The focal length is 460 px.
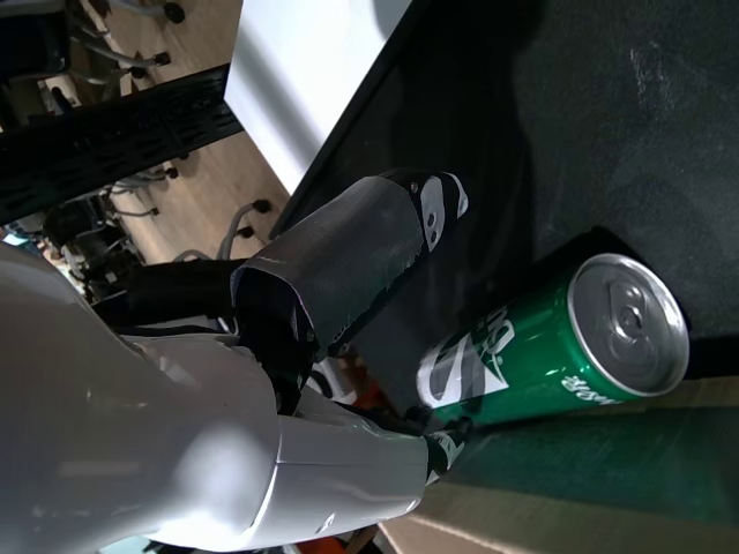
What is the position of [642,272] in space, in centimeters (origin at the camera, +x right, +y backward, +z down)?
(9.9, -16.5, -0.3)

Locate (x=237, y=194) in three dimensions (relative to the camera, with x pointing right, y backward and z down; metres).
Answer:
(-0.671, -2.229, -0.421)

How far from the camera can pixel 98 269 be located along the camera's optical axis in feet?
17.04

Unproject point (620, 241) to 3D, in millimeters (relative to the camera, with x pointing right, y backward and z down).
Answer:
(98, -178, -15)

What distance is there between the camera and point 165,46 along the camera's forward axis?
1935 millimetres

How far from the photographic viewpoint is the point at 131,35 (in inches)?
84.06

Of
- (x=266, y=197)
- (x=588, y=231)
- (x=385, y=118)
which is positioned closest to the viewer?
(x=588, y=231)

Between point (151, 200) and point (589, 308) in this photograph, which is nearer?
point (589, 308)

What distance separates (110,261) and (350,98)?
586.9cm

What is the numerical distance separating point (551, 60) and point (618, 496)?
0.16m

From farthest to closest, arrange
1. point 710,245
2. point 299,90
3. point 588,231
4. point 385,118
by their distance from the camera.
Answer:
1. point 299,90
2. point 385,118
3. point 588,231
4. point 710,245

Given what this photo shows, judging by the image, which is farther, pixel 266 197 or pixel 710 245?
pixel 266 197

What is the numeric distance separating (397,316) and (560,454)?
6.12 inches

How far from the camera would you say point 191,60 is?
6.050 ft

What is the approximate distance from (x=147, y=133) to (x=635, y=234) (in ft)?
1.03

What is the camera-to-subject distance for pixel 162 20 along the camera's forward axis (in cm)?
183.0

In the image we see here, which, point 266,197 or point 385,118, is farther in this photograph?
point 266,197

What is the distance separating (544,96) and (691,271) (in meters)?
0.08

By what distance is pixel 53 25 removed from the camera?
165.0 centimetres

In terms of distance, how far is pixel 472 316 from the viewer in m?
0.27

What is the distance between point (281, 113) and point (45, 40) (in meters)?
1.94

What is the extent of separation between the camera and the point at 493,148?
199 mm

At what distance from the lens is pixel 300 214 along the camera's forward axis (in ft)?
1.16
